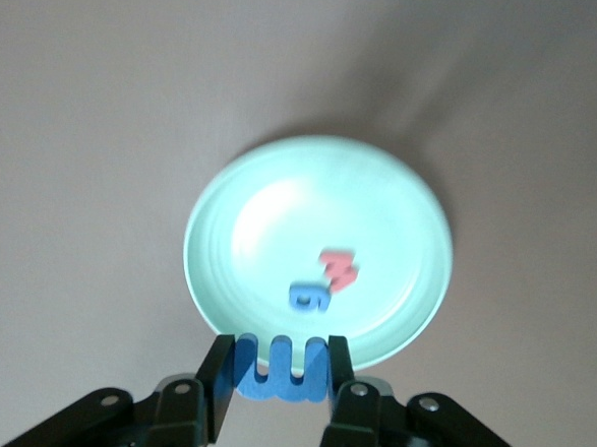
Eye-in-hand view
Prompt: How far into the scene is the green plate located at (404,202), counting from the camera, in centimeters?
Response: Approximately 28.1 cm.

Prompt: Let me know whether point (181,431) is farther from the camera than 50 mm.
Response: Yep.

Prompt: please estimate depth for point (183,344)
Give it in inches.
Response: Approximately 14.4 in.

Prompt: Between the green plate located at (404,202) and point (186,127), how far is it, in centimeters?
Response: Approximately 16.6 cm.

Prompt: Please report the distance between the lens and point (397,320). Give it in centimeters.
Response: Approximately 32.3 cm.

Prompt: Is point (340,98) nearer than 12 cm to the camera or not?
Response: Nope.

